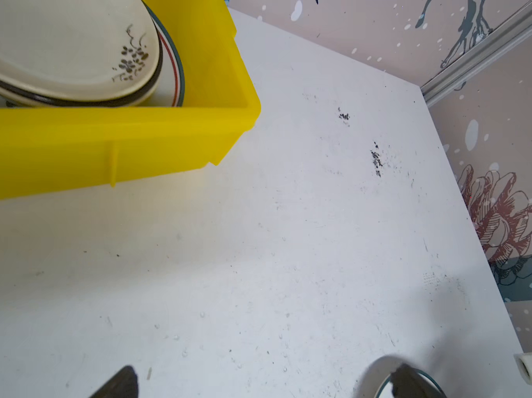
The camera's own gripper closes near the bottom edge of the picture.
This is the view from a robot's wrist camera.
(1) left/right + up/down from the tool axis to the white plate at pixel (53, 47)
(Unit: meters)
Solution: left 0.144 metres and up 0.111 metres
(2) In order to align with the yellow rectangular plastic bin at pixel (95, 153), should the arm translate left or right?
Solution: left
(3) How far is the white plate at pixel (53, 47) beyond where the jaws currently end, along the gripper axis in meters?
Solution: 0.157 metres
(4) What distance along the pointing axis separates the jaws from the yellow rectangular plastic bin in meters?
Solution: 0.115 metres
